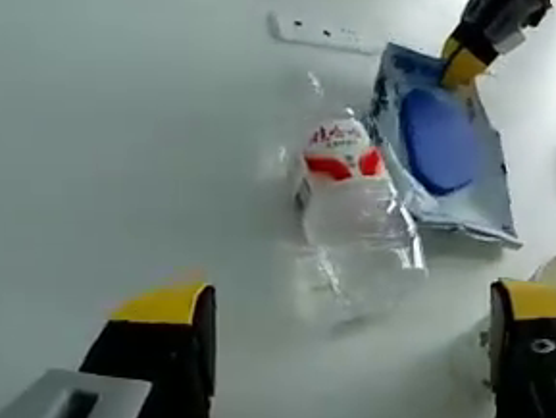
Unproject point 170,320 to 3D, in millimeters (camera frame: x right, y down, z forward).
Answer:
(-28, 29, 98)

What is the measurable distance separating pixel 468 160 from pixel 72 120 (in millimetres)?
323

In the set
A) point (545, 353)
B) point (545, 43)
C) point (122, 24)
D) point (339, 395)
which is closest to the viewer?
point (545, 353)

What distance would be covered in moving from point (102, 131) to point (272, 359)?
0.185 metres

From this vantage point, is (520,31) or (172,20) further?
(172,20)

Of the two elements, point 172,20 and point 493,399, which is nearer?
point 493,399

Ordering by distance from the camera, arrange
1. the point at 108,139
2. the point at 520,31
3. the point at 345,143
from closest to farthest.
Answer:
the point at 345,143 < the point at 108,139 < the point at 520,31

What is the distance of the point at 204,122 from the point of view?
296mm

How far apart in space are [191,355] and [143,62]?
290 millimetres

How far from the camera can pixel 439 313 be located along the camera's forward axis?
0.809 ft

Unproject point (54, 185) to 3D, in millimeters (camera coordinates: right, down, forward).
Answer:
(-144, -6, 233)

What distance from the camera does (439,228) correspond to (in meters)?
0.284

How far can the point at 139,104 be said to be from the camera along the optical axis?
0.950ft

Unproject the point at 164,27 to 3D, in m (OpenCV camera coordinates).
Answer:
(-0.115, -0.165, 0.352)

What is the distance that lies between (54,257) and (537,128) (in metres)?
0.505

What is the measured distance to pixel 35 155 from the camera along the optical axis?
0.788 ft

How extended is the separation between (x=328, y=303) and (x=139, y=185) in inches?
5.37

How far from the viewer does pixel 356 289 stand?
0.232 metres

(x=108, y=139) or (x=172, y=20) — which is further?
(x=172, y=20)

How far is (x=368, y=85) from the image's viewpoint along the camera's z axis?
376 millimetres

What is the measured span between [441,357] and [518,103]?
1.216ft

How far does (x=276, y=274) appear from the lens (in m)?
0.241

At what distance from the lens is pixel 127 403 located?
0.067m
